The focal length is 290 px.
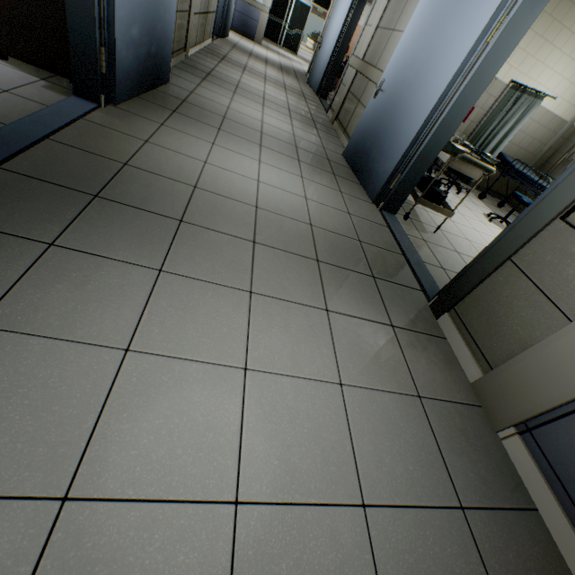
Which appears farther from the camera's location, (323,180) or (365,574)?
(323,180)

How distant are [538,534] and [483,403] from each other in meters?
0.60

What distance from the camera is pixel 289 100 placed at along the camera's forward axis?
6.07 meters

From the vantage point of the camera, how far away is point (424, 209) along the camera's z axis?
4.19m

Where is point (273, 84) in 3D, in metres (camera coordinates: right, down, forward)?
(-0.32, -4.73, 6.68)

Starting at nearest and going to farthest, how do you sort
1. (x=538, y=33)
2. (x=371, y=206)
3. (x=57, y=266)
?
(x=57, y=266), (x=371, y=206), (x=538, y=33)

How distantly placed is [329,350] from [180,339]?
0.78 meters

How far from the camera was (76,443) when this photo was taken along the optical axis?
3.01 feet

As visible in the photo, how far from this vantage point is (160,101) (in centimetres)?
325

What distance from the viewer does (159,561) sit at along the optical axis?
2.65 ft

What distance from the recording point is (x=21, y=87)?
2.31 meters

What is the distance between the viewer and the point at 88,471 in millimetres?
881

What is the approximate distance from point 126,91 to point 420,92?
2.94 meters

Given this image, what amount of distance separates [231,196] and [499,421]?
236 cm

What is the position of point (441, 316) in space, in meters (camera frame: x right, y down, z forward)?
(1.18, 0.22, 2.20)

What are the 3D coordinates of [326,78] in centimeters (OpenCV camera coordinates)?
(101, -541, 744)

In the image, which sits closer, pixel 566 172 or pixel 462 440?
pixel 462 440

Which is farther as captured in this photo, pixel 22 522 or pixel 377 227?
pixel 377 227

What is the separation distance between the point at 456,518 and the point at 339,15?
32.0ft

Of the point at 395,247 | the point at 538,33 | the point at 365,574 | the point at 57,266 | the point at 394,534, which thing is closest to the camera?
the point at 365,574

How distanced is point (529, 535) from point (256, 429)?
4.34 feet

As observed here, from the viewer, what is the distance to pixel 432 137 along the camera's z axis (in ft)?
9.42

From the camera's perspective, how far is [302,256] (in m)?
2.14
